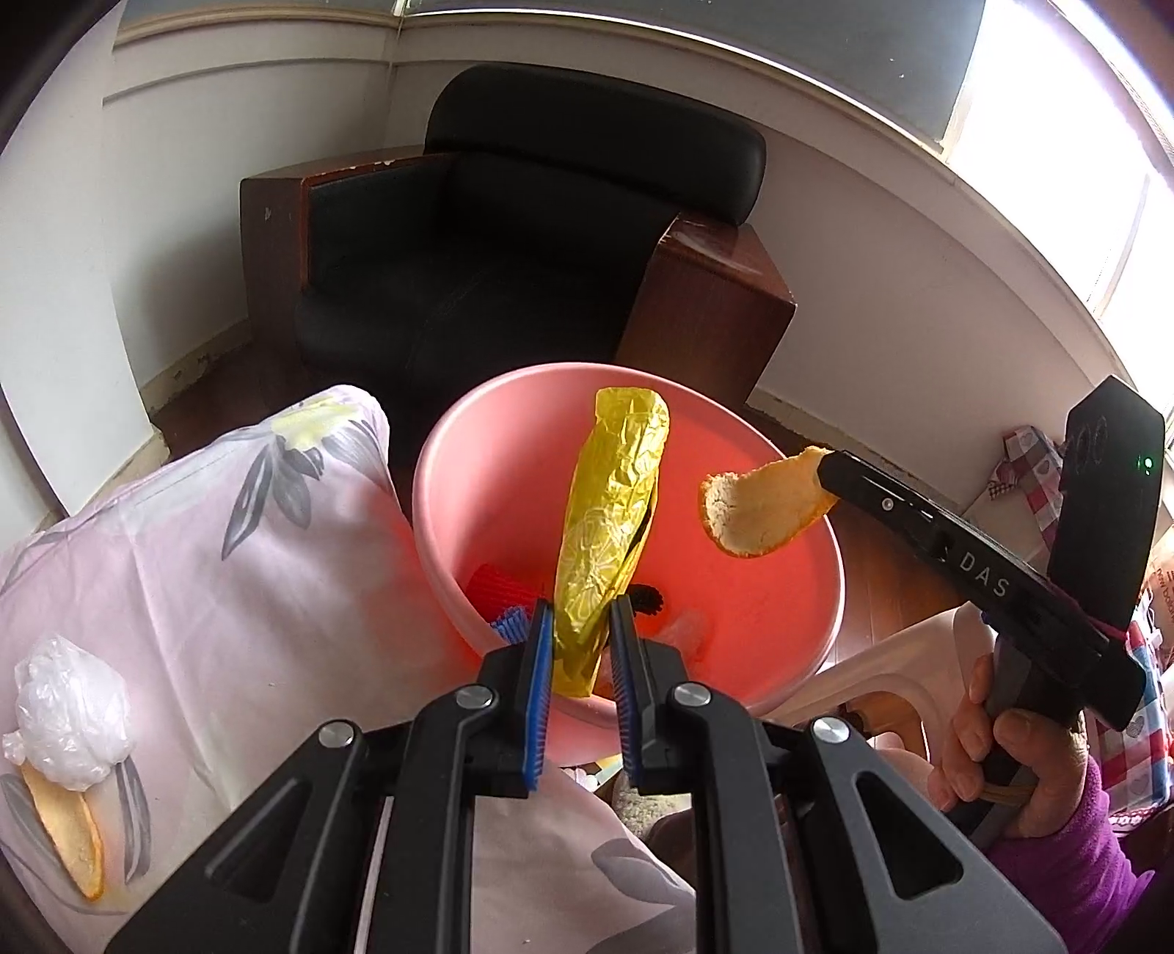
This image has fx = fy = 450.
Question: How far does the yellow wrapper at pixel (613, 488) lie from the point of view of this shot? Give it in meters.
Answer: It's roughly 0.132 m from the lens.

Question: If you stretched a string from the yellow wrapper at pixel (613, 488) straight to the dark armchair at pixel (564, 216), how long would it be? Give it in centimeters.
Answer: The distance is about 92.1 cm.

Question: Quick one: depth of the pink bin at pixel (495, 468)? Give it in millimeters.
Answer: I'd estimate 275 mm.

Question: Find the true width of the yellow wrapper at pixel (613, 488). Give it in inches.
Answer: 0.9 in or so.

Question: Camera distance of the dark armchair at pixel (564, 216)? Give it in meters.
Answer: Approximately 0.832 m.

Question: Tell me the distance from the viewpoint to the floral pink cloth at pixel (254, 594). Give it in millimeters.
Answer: Somewhere near 161 mm.

